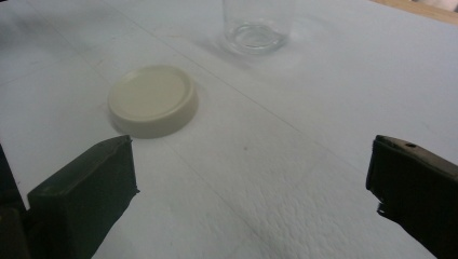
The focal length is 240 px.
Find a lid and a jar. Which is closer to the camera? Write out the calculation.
Lid: at (151, 99), depth: about 21.7 cm
Jar: at (257, 25), depth: about 32.8 cm
Depths: 21.7 < 32.8
Closer: lid
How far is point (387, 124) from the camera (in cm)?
21.6
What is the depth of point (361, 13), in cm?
34.7
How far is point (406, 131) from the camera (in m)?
0.210
